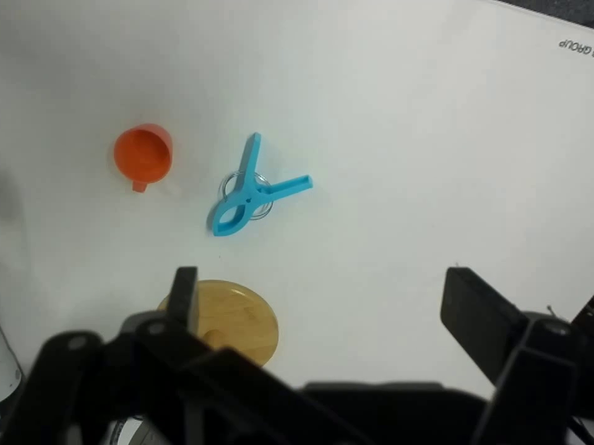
Seen from the reverse side of a transparent slide of this photo, which side of the blue clamp is the orange cup on: left or right?
Right
If I nudge the blue clamp away from the orange cup, which way does it travel in the photo, left or right?
Right
